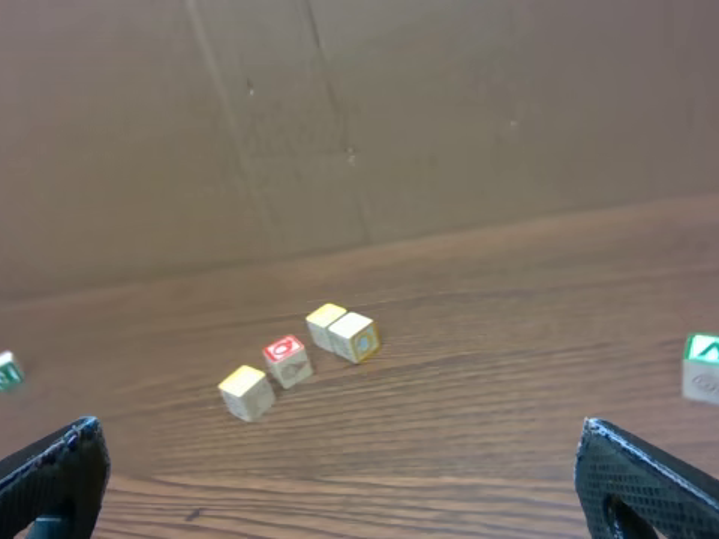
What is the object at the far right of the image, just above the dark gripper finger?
A white cube with green markings

Guess how far the point at (420,354) is from the lens. (Unit: millimetres)
413

Would the point at (508,211) be farther from the viewpoint than the point at (664,241)? (yes/no)
yes

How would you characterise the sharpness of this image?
The image is somewhat soft and blurry, so fine details are indistinct.

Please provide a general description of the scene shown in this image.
Several small cubes with coloured markings rest on a brown wood-grain surface, with four grouped near the centre and one towards each side. A plain brownish-grey surface fills the background. Two dark gripper fingers are visible at the lower corners.

Which object lies further away from the lens, the point at (421,315) or the flat brown cardboard wall at pixel (465,104)?
flat brown cardboard wall at pixel (465,104)

